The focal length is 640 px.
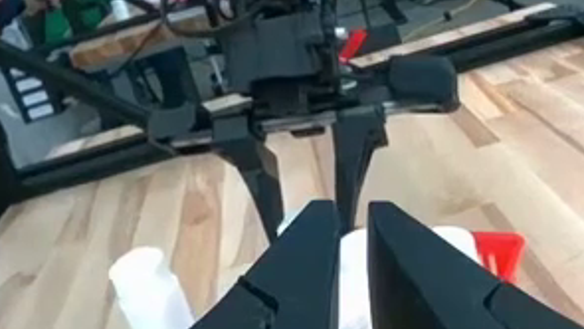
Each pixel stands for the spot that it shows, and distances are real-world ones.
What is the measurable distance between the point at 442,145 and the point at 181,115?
30.1cm

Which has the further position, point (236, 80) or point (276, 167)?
point (276, 167)

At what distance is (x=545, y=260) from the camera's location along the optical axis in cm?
41.5

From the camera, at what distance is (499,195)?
19.72 inches

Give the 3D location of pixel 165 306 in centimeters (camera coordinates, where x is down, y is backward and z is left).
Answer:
(8.9, -41.5, 8.0)

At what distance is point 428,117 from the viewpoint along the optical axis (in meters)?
0.678

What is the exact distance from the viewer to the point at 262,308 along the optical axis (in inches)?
2.75

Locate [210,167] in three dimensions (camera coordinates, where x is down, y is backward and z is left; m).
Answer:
(0.002, -0.722, 0.090)

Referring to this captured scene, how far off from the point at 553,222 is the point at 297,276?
41.5 centimetres

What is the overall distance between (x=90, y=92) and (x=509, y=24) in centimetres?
53.2

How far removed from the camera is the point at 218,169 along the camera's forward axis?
0.711 meters

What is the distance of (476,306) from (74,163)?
81.0 cm

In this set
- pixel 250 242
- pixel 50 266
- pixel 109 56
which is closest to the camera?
pixel 250 242

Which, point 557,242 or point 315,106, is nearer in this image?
point 315,106

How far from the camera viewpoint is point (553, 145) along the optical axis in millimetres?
545

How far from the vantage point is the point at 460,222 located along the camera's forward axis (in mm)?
483

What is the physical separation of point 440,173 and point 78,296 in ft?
1.058

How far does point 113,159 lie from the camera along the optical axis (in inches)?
31.09

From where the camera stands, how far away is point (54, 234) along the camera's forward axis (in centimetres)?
67.6

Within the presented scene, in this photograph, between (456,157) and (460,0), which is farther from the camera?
(460,0)

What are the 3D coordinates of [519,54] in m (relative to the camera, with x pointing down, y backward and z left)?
(-0.134, -0.771, -0.276)

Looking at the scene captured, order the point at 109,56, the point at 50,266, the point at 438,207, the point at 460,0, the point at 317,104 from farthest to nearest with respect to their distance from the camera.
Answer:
the point at 460,0, the point at 109,56, the point at 50,266, the point at 438,207, the point at 317,104

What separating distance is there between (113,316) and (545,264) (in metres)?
0.315
